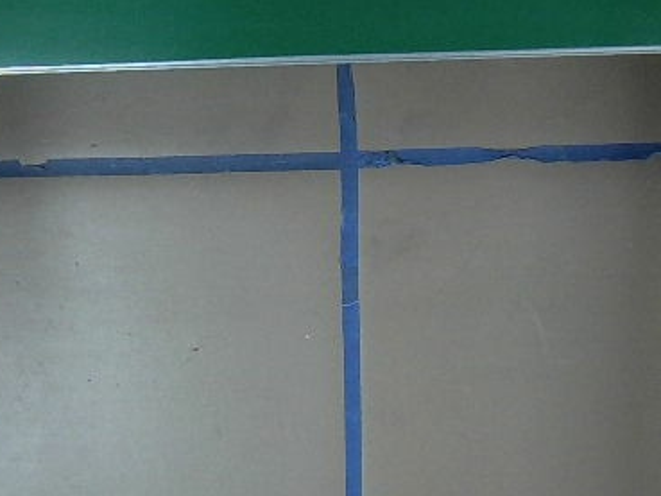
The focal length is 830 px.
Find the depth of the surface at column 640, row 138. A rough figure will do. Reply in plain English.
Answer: Looking through the camera, the surface at column 640, row 138 is about 0.49 meters away.
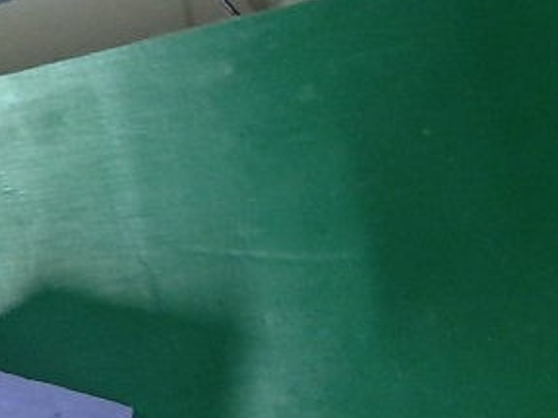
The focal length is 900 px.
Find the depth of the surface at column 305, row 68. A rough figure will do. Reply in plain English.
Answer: Looking through the camera, the surface at column 305, row 68 is about 0.20 meters away.
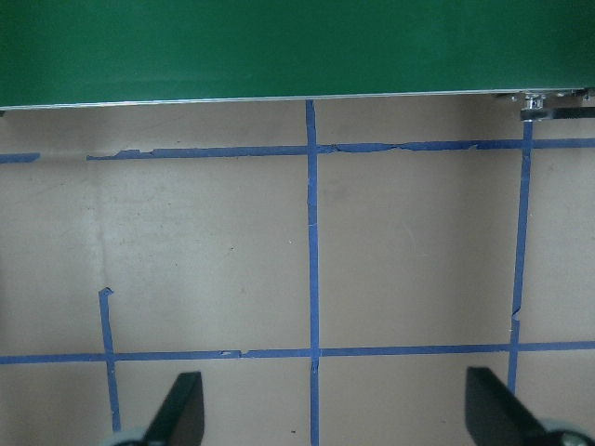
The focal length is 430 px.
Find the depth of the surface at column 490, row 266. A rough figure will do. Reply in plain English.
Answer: Looking through the camera, the surface at column 490, row 266 is about 0.50 meters away.
